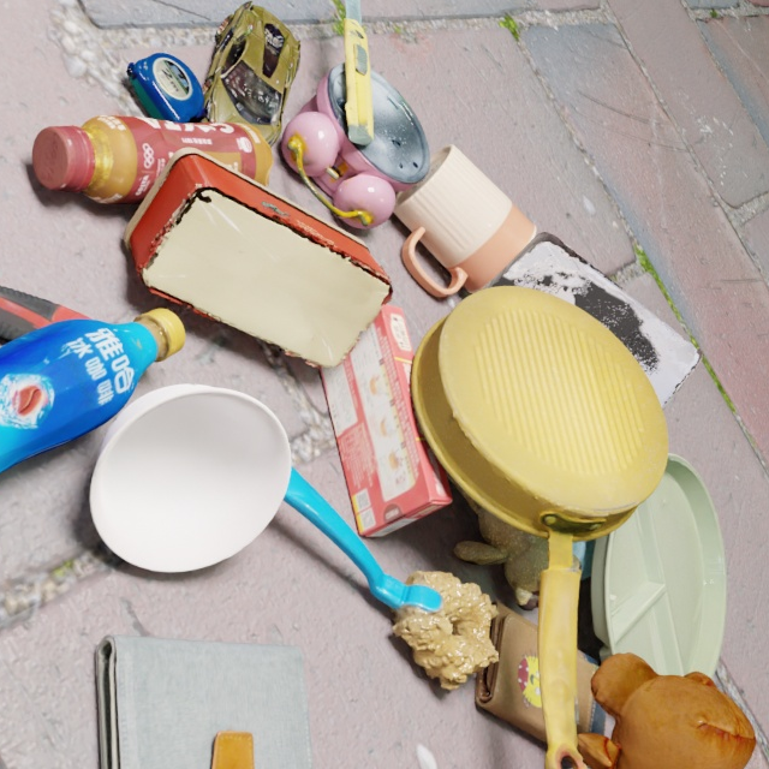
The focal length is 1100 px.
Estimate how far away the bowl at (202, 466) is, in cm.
64.4
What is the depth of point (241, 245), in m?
0.706
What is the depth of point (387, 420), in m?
0.777
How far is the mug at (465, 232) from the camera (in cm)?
97.2
